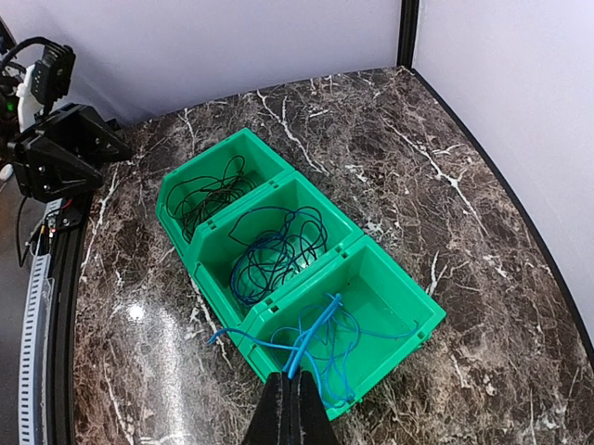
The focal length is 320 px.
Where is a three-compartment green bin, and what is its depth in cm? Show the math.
Pixel: (382, 297)
Edge pixels: (231, 327), (340, 211)
Size in pixels = √((340 - 231)² + (327 - 211)²) = 159 px
True size ≈ 17.5 cm
Distance from the camera = focal length × true size / size in pixels = 320 × 17.5 / 159 = 35.2 cm
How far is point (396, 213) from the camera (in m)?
0.434
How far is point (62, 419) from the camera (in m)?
0.307
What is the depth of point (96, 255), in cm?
45.1
